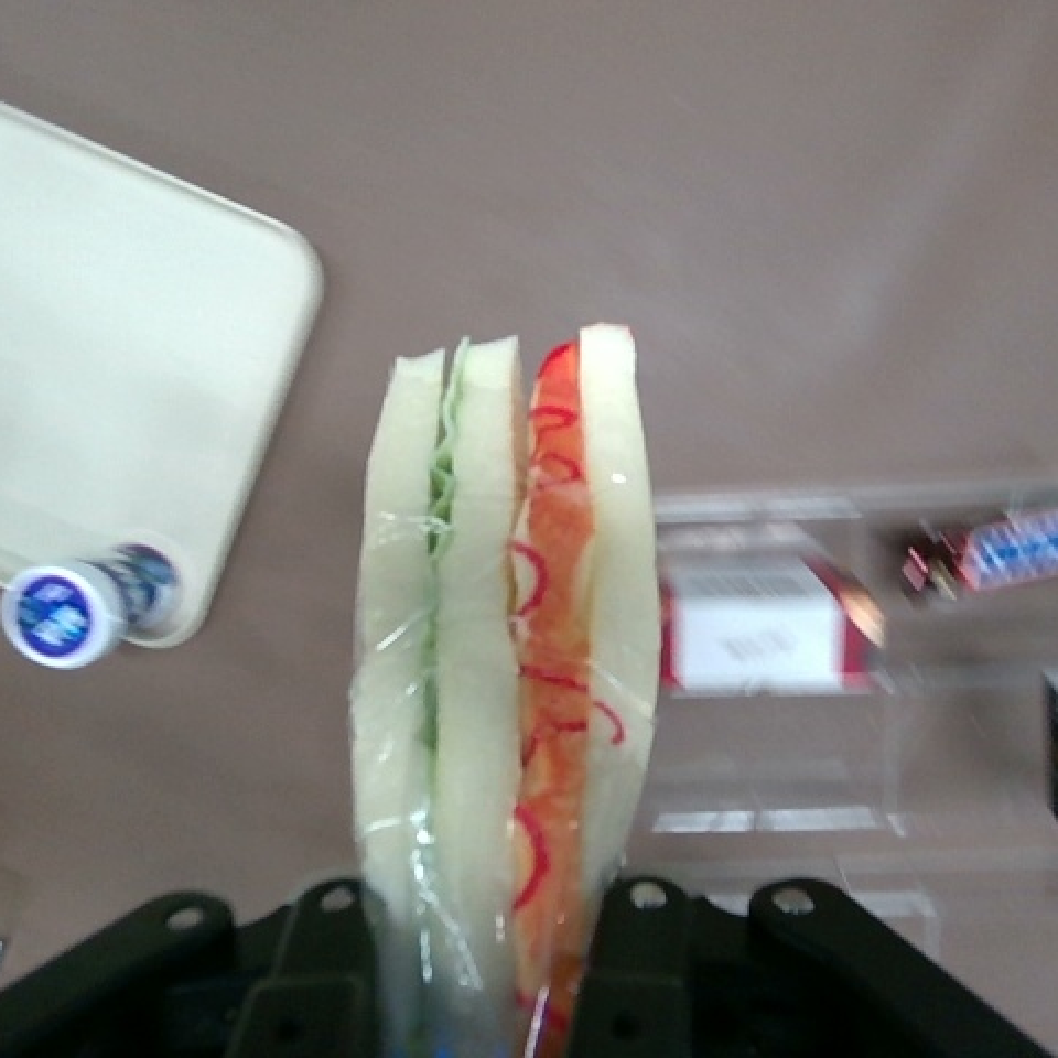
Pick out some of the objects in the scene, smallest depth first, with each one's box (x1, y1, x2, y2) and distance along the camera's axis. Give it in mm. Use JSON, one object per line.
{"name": "white and red box", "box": [661, 553, 884, 694], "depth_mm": 391}
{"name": "white bottle", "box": [0, 544, 179, 670], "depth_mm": 435}

